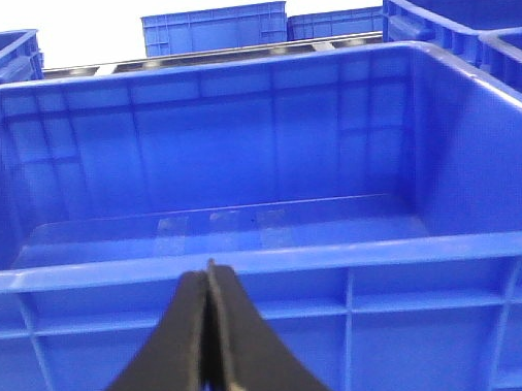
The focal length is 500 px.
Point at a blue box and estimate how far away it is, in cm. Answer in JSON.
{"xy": [507, 47], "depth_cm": 42.4}
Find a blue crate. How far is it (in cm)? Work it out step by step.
Location: (255, 24)
Opposite edges: (144, 37), (286, 21)
Apparent size = √((286 − 144)² + (37 − 21)²) = 143 px
Real size ≈ 40.1 cm
Distance = focal length × real size ÷ apparent size = 500 × 40.1 ÷ 143 = 140.2 cm
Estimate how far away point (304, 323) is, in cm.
21.7
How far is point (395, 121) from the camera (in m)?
0.495
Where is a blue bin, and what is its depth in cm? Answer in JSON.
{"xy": [358, 178], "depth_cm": 52.2}
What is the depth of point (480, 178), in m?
0.364
